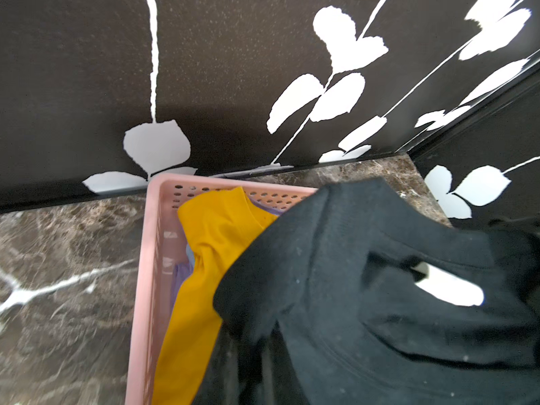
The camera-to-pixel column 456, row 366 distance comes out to 151 mm.
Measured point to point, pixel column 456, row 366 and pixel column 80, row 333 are 306 mm apart.
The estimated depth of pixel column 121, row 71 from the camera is 164 mm.
